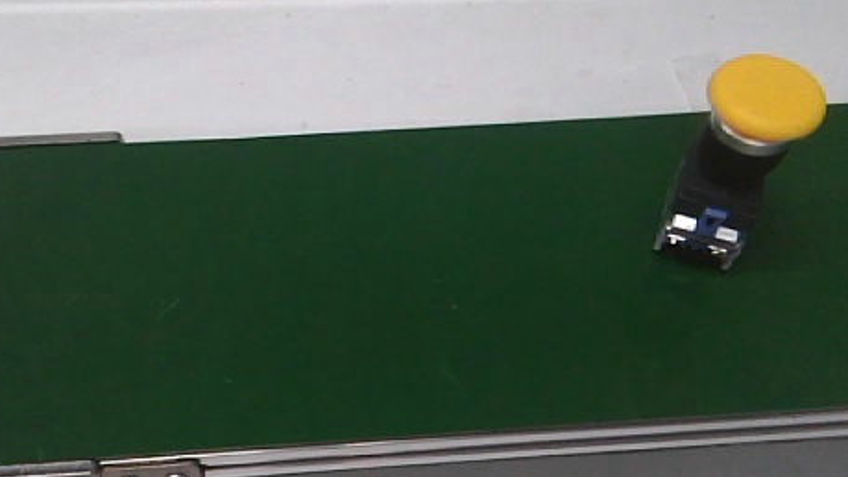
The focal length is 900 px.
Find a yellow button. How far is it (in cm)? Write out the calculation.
Position in the image: (765, 97)
Edges: (710, 97), (824, 97)
Apparent span = 824 - 710 = 114 px
Actual span ≈ 3.8 cm
Distance = focal length · actual span / apparent span = 900 · 3.8 / 114 = 30.0 cm
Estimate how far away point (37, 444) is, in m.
0.311
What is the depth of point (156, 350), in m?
0.332
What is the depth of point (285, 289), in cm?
34.8
